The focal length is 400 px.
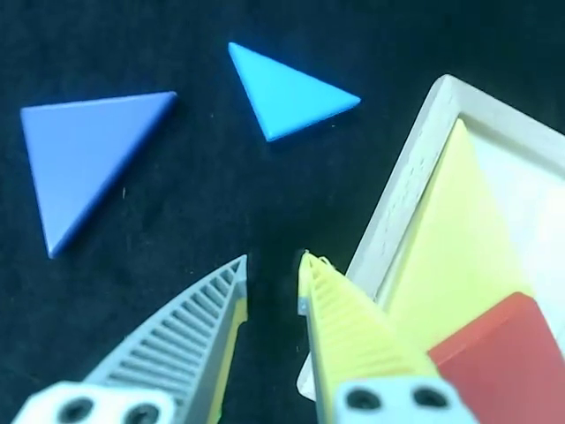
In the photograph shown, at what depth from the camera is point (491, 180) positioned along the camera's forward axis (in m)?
0.146

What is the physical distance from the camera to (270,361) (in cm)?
14.3

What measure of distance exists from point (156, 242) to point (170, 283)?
0.59 inches

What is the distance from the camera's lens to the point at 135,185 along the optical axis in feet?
0.450

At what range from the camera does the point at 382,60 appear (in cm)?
14.2

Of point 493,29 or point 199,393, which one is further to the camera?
point 493,29

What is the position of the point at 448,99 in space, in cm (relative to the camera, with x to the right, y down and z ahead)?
(6.2, -3.8, 14.3)

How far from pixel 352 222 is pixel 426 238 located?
0.086ft

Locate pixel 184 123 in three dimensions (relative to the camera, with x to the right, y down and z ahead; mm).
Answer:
(-30, -29, 138)

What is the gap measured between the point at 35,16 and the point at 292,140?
3.74 inches

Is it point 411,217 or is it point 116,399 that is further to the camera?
point 411,217

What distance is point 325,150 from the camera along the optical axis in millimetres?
142

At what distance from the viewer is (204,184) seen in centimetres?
13.9

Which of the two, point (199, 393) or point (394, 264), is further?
point (394, 264)

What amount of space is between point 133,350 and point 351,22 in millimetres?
124

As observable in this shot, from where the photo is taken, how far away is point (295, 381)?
143 mm

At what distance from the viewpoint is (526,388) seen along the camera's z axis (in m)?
0.140

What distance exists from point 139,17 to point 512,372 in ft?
0.578

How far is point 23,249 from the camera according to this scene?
0.135 meters

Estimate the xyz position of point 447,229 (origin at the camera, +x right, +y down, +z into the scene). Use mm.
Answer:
(61, 8, 142)

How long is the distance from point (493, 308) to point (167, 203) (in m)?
0.121
